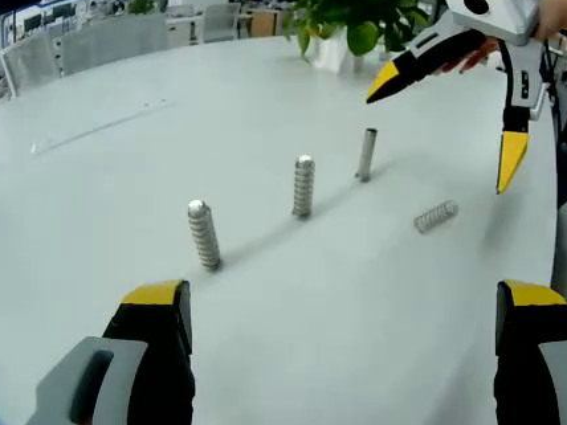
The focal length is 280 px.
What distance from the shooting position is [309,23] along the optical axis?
1.870ft

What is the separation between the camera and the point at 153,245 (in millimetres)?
218

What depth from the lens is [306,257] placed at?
21.4cm

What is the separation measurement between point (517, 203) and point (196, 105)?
504 millimetres

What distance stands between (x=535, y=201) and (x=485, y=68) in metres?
1.395

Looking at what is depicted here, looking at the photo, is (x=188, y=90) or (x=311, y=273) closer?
(x=311, y=273)

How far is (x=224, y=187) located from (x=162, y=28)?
3.017 ft

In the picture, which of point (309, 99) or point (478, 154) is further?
point (309, 99)

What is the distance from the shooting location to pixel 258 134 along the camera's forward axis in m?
0.365

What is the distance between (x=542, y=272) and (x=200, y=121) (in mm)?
470

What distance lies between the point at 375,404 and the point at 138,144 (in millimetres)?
379

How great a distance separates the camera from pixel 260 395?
0.450 feet

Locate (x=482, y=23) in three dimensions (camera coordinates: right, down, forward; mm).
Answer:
(155, -148, 142)

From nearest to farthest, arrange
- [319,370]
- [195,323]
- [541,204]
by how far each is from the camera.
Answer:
[319,370] → [195,323] → [541,204]

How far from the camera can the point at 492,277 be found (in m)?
0.184

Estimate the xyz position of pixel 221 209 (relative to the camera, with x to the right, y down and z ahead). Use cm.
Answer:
(-5.7, -0.1, 25.3)

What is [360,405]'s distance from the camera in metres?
0.129

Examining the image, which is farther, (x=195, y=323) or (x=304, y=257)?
(x=304, y=257)

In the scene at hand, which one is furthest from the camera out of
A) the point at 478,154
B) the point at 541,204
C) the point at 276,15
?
the point at 276,15

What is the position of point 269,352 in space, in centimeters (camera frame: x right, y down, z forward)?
(-1.2, 8.7, 15.8)

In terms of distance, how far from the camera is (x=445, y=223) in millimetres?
237

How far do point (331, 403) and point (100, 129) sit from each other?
1.547 ft

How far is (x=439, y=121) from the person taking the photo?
1.407 ft
